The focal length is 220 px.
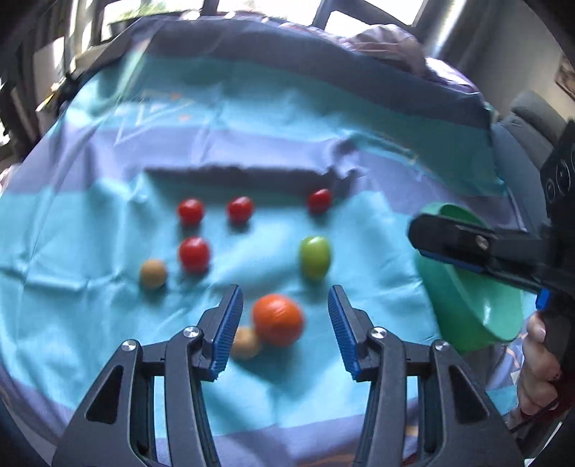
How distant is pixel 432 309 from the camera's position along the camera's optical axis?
17.7cm

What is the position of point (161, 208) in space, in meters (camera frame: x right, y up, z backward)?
(-0.134, 0.028, -0.204)

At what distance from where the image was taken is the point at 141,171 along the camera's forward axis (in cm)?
19.7

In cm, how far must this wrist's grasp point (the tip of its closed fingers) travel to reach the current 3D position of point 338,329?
4.6

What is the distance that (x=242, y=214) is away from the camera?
220 mm

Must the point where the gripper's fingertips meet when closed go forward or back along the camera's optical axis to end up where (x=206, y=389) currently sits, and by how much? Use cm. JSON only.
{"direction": "back", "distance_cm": 1.9}

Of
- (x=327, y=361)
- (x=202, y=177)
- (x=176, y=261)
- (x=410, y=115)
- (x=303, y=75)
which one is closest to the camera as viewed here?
(x=327, y=361)

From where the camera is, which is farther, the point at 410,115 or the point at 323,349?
the point at 410,115

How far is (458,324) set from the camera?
149 mm

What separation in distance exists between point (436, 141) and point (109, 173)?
776 millimetres

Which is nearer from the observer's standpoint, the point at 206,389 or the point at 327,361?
the point at 206,389

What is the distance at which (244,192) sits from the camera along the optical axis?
25.0 centimetres

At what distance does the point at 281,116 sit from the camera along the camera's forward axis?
15.58 inches

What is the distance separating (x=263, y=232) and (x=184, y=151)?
16.3 centimetres

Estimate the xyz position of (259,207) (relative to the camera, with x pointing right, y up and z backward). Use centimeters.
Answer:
(-3.3, 3.2, -24.8)

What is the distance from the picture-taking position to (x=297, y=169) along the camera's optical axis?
0.858 ft

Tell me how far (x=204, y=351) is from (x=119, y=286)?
0.380 feet

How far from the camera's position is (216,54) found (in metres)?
0.362

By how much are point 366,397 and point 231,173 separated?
0.258 meters

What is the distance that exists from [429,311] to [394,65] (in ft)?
2.096

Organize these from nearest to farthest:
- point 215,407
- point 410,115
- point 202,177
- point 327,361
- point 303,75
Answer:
point 215,407 → point 327,361 → point 202,177 → point 303,75 → point 410,115

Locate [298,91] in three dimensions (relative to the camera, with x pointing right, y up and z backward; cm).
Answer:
(2.2, 33.7, -44.0)

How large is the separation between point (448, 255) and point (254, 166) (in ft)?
0.715

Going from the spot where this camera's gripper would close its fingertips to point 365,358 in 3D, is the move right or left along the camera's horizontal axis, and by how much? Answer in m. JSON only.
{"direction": "right", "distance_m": 0.028}

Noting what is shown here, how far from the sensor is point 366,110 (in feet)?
1.663

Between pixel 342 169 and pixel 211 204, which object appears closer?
pixel 211 204

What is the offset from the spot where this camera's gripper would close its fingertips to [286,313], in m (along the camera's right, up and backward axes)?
(-0.001, -0.019, -0.014)
